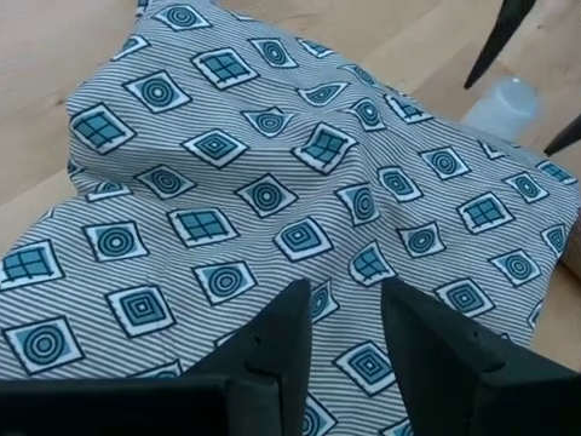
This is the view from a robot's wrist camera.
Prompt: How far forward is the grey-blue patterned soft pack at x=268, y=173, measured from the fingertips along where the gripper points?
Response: 5.3 centimeters

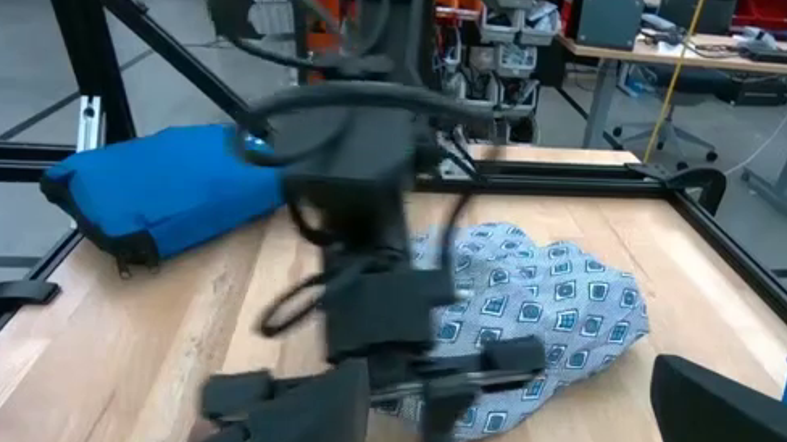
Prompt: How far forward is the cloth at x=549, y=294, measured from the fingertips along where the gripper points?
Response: 29.9 centimeters

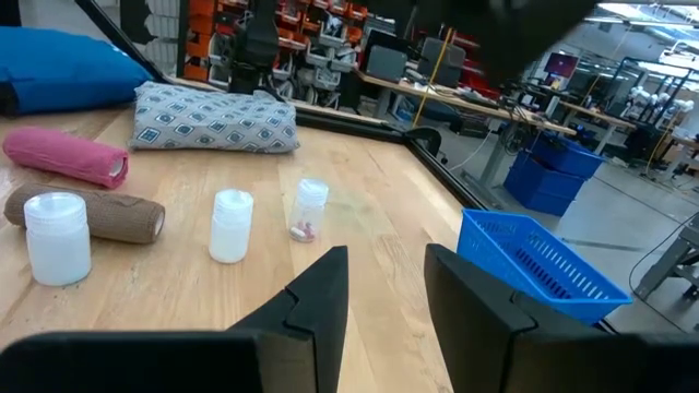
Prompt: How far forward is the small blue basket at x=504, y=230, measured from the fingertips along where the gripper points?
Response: 31.3 centimeters

